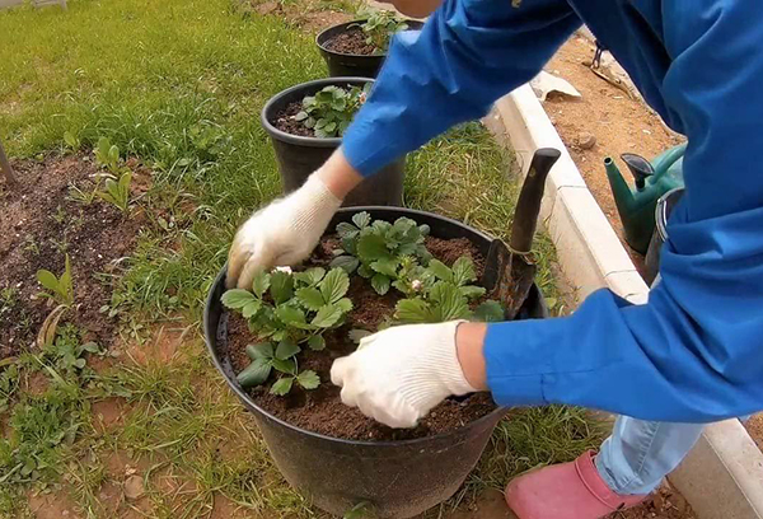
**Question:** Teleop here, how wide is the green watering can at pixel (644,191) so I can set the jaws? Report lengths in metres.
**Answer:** approx. 0.18 m

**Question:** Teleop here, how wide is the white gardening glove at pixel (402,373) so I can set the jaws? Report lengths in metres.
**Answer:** approx. 0.11 m

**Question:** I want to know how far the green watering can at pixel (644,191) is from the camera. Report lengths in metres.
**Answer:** approx. 1.81 m

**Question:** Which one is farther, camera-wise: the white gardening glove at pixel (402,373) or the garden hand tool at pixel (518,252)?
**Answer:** the garden hand tool

